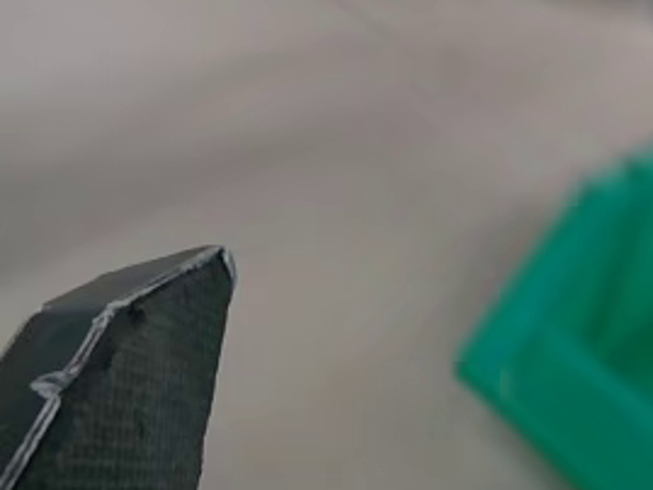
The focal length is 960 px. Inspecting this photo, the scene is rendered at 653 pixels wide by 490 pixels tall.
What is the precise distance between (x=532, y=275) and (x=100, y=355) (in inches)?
7.32

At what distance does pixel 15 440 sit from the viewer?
6.8 cm

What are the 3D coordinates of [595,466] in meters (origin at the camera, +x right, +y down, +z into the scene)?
(0.070, 0.058, 0.247)

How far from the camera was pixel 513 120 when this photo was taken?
41.0 cm

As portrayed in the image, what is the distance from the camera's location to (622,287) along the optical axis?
27.0cm

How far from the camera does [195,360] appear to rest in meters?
0.10

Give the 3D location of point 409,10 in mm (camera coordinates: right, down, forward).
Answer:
(41, -117, 473)

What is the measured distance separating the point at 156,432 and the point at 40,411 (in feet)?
0.06

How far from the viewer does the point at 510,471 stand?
270 mm

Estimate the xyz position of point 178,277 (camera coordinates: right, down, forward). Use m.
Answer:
(-0.013, 0.003, 0.091)

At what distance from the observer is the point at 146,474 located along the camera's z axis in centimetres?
8.5

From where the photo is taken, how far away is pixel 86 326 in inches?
3.08

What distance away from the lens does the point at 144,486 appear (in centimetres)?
8.4

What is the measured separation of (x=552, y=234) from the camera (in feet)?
0.82
